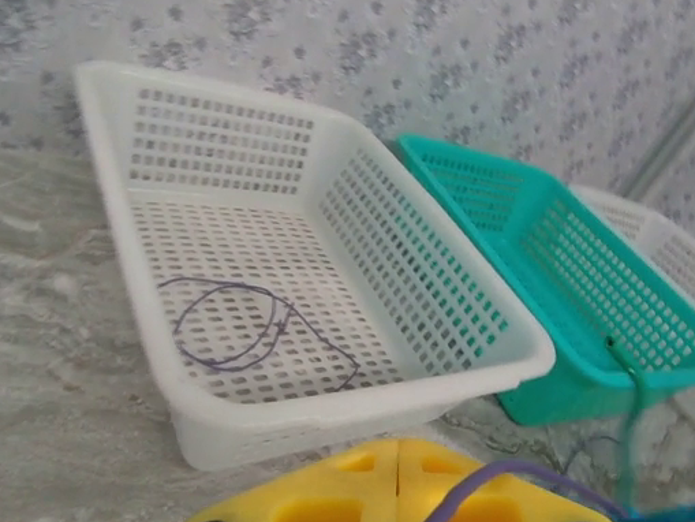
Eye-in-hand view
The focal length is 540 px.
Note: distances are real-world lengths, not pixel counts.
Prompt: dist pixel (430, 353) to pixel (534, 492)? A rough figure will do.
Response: Approximately 363 mm

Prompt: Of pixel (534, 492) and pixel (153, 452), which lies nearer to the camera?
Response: Pixel (534, 492)

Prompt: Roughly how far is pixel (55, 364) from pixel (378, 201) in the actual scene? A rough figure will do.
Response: Approximately 292 mm

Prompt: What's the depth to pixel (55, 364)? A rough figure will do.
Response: Approximately 331 mm

